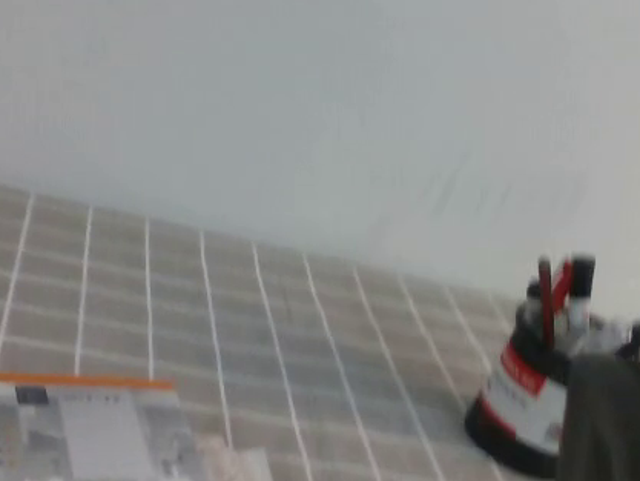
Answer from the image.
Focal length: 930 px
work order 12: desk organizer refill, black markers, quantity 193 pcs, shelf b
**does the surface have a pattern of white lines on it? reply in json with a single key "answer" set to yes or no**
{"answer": "yes"}

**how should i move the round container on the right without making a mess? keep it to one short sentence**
grip it by its sides and keep it upright so the things inside don't spill out.

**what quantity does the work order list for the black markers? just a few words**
193 pcs

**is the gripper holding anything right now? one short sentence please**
it doesn't appear to be holding anything.

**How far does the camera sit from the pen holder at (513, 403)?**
In camera coordinates, the pen holder at (513, 403) has a depth of 24.8 in.

